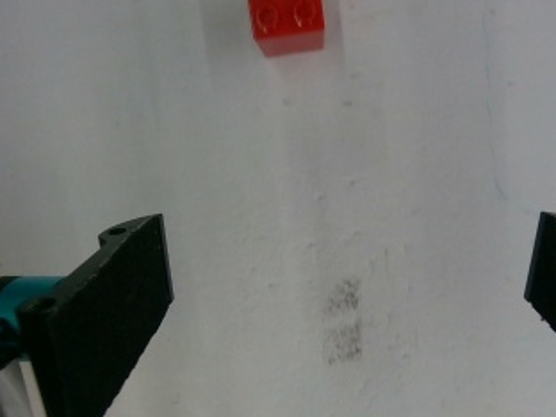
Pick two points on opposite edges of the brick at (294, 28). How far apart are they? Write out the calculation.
Real size: about 3.1 cm
Edge pixels: (252, 28), (323, 28)
Apparent size = 323 - 252 = 71 px
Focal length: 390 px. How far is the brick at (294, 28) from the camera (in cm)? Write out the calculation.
Distance = focal length * real size / apparent size = 390 * 3.1 / 71 = 17.0 cm
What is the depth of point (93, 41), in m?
0.209
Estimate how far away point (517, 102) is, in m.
0.204
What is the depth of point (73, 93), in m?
0.212
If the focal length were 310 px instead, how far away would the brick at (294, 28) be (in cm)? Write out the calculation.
Distance = focal length * real size / apparent size = 310 * 3.1 / 71 = 13.5 cm
